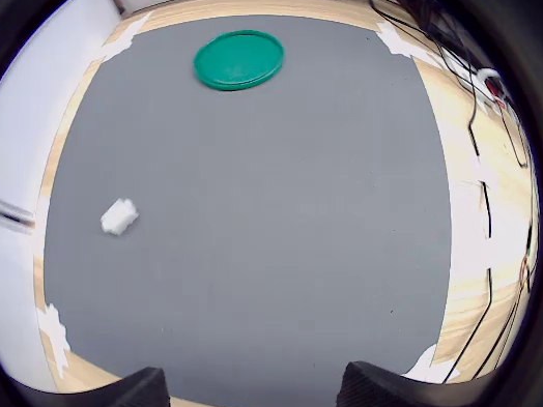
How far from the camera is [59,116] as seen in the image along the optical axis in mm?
245

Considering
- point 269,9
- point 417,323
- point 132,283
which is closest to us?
point 417,323

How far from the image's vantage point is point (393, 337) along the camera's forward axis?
0.179m

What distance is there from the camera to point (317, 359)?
18.0 cm

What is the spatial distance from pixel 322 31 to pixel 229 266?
0.849ft

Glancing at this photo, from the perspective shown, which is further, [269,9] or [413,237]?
[269,9]

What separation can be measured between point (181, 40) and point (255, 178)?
0.647 ft

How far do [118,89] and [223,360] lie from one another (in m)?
0.283

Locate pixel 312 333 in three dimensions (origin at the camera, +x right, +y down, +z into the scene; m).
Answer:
(0.030, 0.090, 0.186)

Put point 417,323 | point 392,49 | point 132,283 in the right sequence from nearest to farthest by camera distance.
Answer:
point 417,323 → point 132,283 → point 392,49

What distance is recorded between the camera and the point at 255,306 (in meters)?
0.193

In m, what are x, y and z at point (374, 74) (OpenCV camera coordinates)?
(0.104, -0.129, 0.234)

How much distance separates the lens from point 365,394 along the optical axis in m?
0.060

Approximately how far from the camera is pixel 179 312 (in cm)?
19.4

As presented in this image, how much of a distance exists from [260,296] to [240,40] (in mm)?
239

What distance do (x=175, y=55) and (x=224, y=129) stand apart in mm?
124

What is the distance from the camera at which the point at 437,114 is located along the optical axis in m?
0.222

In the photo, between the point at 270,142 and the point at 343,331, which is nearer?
the point at 343,331

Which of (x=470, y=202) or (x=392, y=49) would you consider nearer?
(x=470, y=202)

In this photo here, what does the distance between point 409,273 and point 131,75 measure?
0.331 metres

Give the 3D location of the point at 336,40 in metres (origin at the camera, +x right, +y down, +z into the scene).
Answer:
(0.073, -0.176, 0.248)

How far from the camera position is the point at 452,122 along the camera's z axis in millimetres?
219

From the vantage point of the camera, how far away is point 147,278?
0.201m
